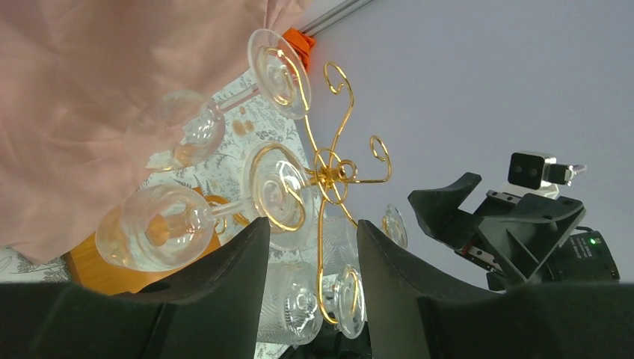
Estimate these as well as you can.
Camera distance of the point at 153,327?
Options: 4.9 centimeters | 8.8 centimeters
4.9 centimeters
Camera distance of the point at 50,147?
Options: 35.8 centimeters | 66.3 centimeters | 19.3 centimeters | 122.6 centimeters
35.8 centimeters
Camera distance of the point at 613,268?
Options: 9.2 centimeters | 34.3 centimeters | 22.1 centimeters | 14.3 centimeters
34.3 centimeters
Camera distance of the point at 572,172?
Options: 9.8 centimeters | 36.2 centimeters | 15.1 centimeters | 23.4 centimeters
36.2 centimeters
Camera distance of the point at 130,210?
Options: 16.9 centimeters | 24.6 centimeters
24.6 centimeters
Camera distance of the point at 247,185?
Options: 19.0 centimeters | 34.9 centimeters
19.0 centimeters
